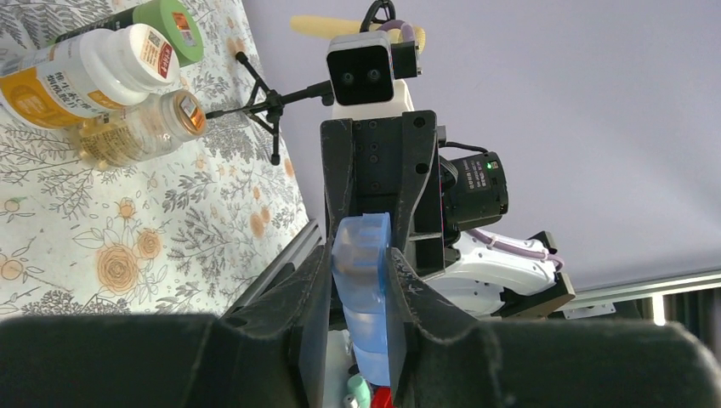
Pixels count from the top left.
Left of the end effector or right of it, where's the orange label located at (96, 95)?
left
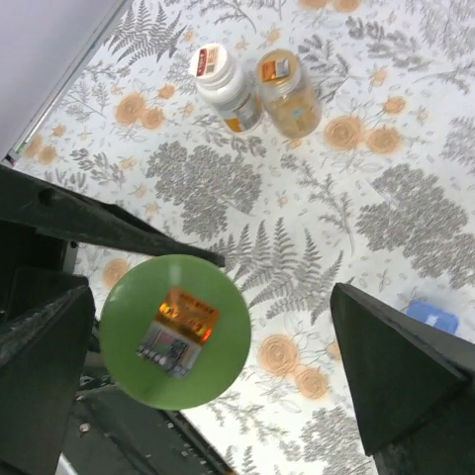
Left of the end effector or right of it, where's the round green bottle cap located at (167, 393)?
left
